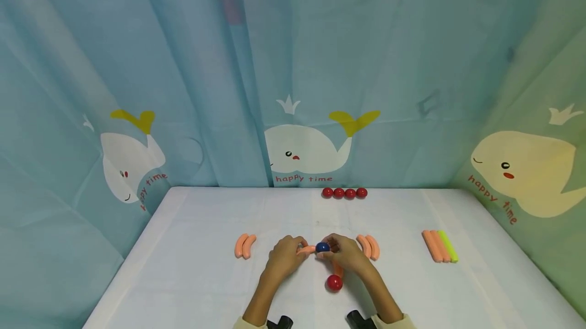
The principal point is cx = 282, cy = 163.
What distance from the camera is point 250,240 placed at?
57.7 cm

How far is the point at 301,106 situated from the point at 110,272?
607 millimetres

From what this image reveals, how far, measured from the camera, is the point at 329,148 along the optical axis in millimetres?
587

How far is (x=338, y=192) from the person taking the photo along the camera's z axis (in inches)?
27.07

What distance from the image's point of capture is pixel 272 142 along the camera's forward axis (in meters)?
0.577

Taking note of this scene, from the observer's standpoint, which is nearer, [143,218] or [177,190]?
[143,218]

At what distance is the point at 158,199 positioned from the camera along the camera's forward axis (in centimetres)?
73.4

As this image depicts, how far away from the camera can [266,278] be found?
1.402 ft

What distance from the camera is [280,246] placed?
1.621ft

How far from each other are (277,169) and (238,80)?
304 mm

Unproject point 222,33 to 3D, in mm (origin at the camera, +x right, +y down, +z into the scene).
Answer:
(-115, -280, 420)

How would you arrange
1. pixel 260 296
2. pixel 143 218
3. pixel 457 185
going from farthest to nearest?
pixel 457 185 → pixel 143 218 → pixel 260 296

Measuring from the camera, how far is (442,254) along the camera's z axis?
0.526 meters

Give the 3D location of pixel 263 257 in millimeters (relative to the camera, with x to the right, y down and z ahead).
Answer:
(-45, 265, 551)

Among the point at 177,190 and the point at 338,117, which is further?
the point at 177,190

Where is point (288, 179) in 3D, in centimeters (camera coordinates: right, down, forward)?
(2.3, 5.8, 71.4)

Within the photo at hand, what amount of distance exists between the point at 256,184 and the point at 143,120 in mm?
382

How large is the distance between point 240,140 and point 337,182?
1.140ft

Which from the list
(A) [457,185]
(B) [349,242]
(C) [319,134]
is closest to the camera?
(B) [349,242]

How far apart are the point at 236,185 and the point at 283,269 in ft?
1.266

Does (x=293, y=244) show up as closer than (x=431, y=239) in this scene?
Yes

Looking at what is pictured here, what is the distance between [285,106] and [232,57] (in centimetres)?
15.4

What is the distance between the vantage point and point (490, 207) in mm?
646
